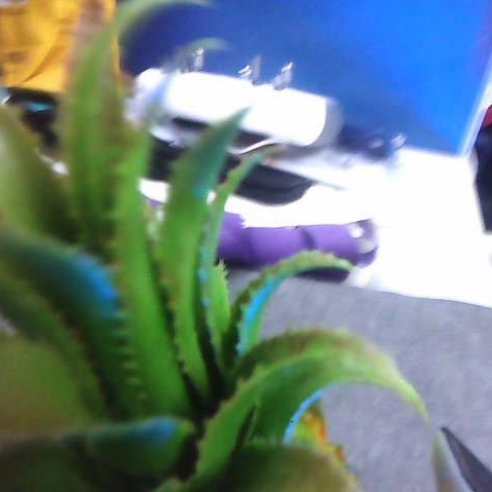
Own-frame vertical fingertip shift toward the crown at <168, 339>	Up.
the crown at <168, 339> side relative to gripper (left/right)	Left.
